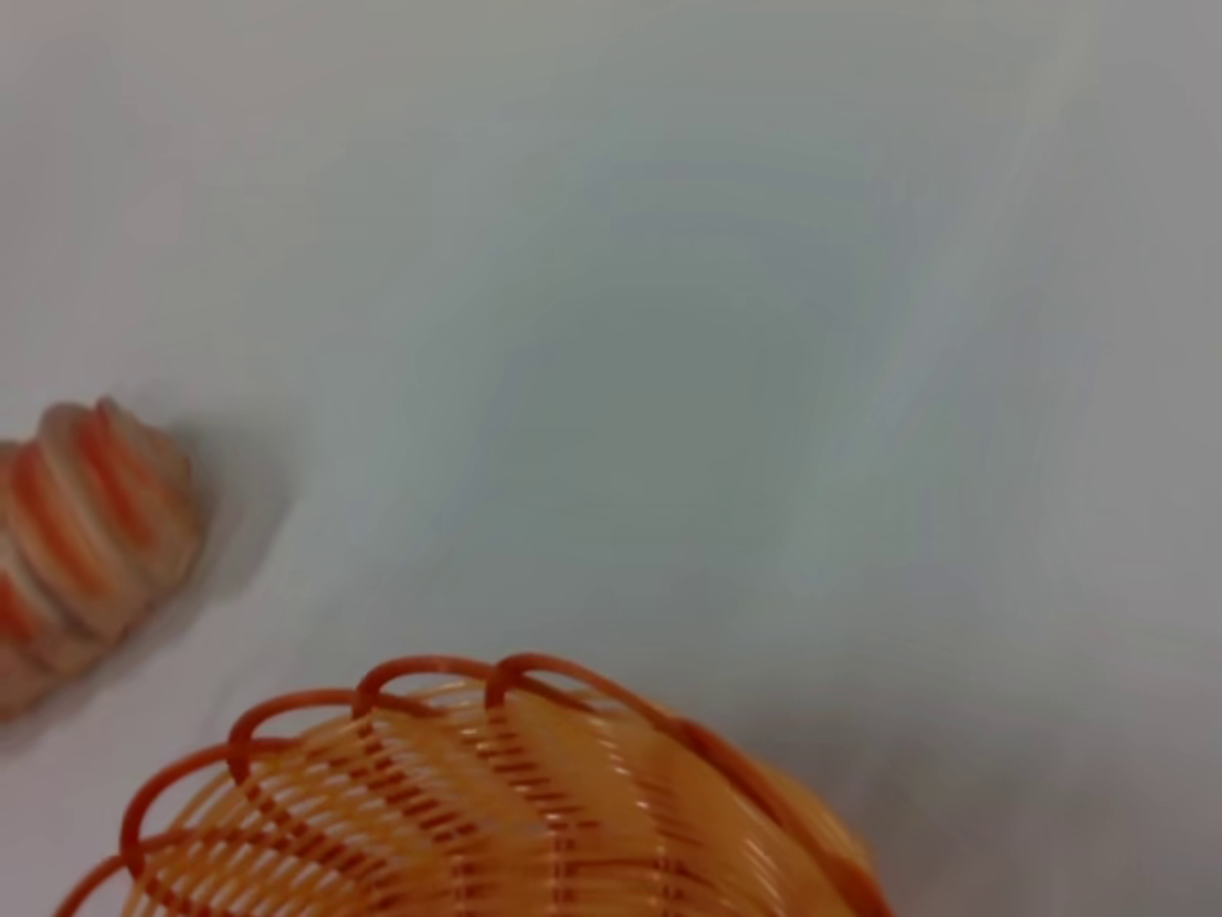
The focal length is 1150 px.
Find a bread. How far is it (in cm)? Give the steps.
Location: (88, 526)
Endpoints: (103, 400), (103, 658)
Apparent size = 658 − 400 = 258 px
Physical size ≈ 6.8 cm
Depth = focal length × physical size / apparent size = 1150 × 6.8 / 258 = 30.3 cm
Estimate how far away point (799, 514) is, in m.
0.261
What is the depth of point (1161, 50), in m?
0.283
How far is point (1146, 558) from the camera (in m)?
0.232
